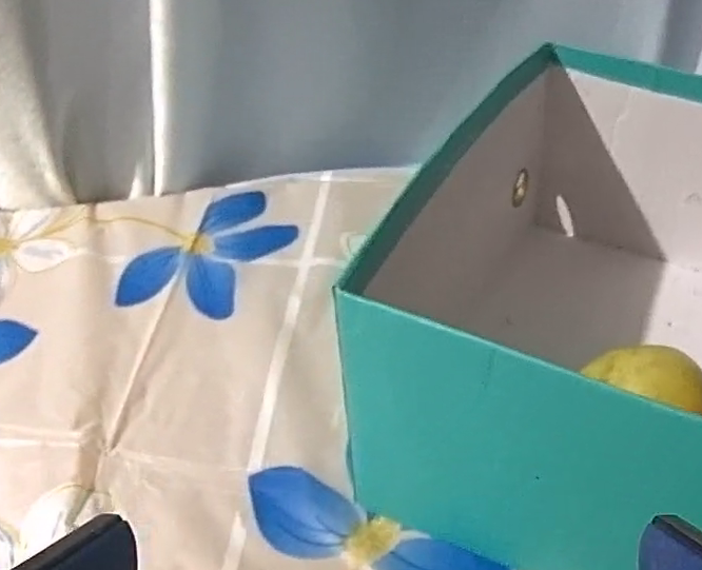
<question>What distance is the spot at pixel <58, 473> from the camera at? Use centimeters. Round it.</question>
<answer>Roughly 31 cm</answer>
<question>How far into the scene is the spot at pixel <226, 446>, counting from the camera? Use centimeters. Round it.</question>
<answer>Roughly 32 cm</answer>
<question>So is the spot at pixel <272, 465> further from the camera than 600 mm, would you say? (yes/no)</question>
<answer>No</answer>
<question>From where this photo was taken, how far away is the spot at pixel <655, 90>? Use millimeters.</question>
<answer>Roughly 342 mm</answer>
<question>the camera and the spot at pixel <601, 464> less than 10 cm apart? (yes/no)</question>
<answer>No</answer>
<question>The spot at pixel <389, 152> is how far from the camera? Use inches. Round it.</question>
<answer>Roughly 19 in</answer>
